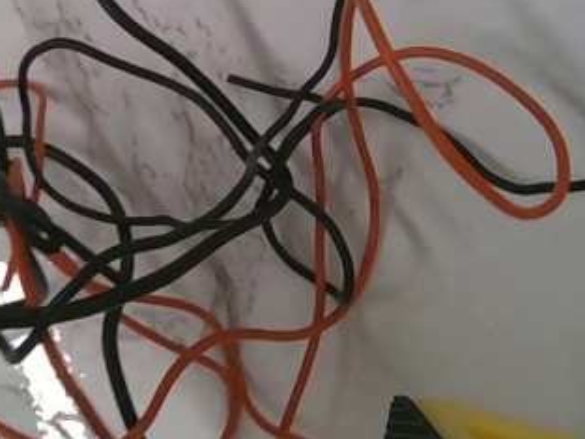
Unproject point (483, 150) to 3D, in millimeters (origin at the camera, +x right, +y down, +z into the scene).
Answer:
(35, -13, 142)

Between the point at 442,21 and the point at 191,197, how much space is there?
0.201ft

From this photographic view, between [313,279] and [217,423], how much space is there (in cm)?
3.3

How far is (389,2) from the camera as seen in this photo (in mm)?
150

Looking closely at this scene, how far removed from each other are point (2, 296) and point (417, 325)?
88mm

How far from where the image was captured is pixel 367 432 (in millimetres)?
139

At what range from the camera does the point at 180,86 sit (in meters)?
0.157

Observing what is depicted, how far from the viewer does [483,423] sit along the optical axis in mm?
87

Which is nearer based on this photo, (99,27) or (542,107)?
(542,107)

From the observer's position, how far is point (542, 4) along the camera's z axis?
14.4cm

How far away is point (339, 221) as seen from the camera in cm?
14.6

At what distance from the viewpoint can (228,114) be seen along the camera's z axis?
0.153 m

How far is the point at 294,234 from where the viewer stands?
147 mm

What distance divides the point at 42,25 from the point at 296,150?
7.1 cm

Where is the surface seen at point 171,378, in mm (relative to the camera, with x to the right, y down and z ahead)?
(-24, 31, 147)

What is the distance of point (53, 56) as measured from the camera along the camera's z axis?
0.165m

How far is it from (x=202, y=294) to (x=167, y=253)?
0.012m

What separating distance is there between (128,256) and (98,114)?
0.113ft

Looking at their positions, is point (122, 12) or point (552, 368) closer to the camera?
point (552, 368)

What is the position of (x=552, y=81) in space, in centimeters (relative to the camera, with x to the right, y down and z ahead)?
(4.7, -2.6, 14.2)

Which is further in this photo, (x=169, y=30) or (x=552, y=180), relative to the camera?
(x=169, y=30)
